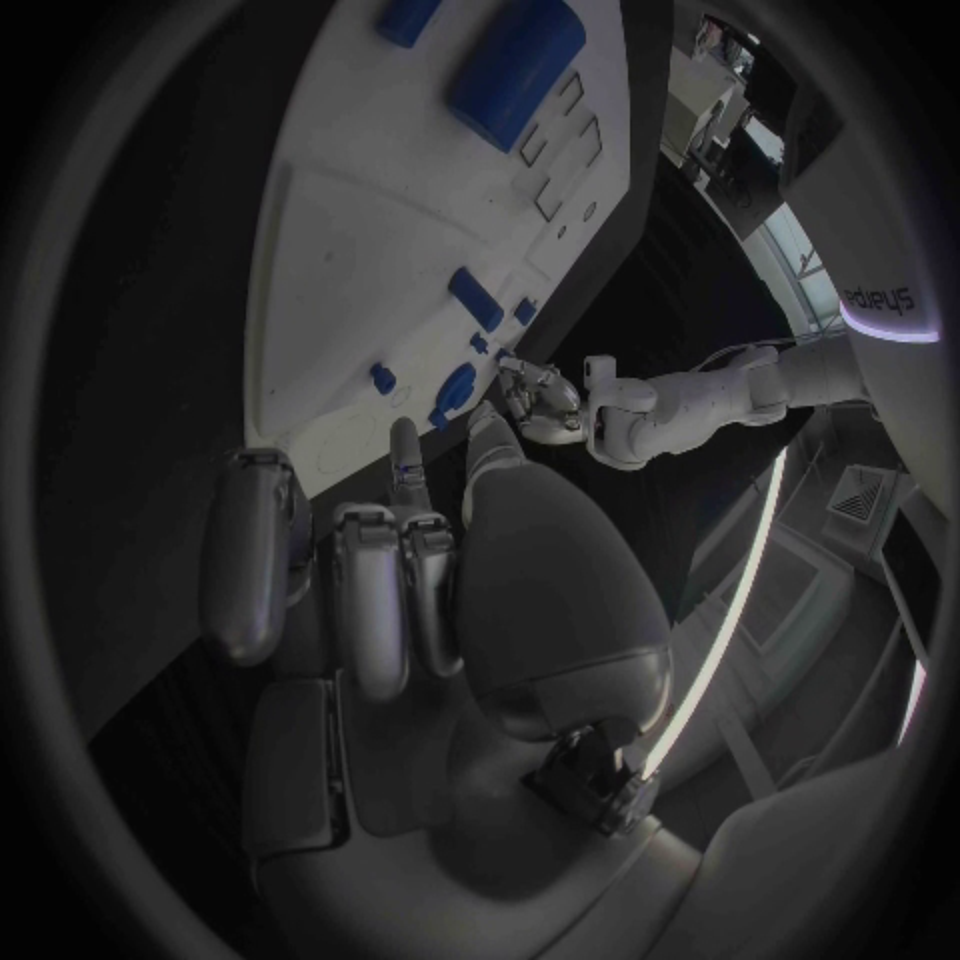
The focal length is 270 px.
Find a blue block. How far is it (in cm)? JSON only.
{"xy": [465, 285], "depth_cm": 15.3}
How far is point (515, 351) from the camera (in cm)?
44.1
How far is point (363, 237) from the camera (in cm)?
9.0
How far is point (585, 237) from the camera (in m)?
0.27
